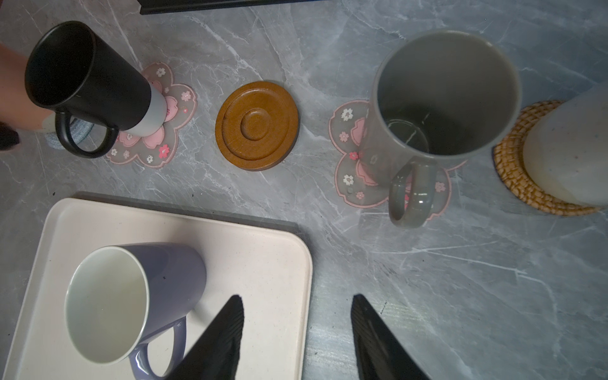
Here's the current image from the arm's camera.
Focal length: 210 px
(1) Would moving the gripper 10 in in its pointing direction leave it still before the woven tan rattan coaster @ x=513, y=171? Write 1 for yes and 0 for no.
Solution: 0
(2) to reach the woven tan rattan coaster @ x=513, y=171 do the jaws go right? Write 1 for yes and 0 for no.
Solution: 1
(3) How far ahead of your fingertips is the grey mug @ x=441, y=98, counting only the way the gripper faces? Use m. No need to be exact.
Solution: 0.13 m
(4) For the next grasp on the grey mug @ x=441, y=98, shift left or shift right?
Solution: right
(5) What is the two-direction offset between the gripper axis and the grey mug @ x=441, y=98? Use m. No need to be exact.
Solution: right 0.12 m; up 0.07 m
